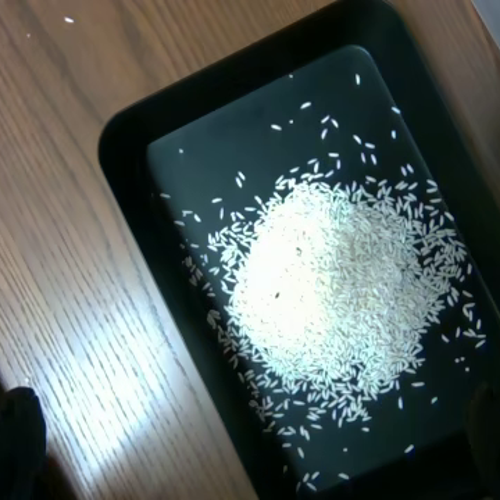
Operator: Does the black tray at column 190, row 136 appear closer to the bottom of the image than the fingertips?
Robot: no
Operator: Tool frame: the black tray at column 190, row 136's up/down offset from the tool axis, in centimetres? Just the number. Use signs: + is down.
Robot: -1.1
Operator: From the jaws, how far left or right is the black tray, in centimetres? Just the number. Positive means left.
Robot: +3.9
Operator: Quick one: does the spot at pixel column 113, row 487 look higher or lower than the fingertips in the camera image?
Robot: lower
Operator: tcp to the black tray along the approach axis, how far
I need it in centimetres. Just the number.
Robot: 21.9
